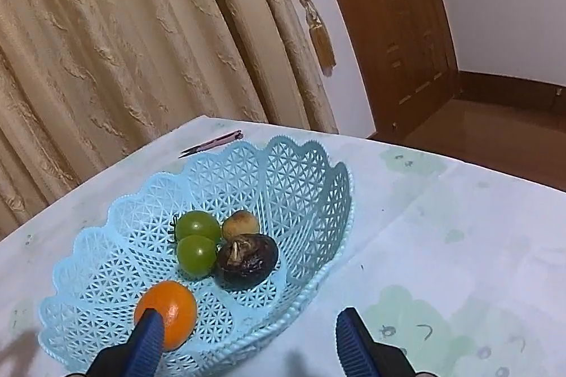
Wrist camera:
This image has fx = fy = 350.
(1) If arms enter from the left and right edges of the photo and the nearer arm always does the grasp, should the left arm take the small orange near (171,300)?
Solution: yes
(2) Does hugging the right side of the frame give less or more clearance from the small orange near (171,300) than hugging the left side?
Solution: more
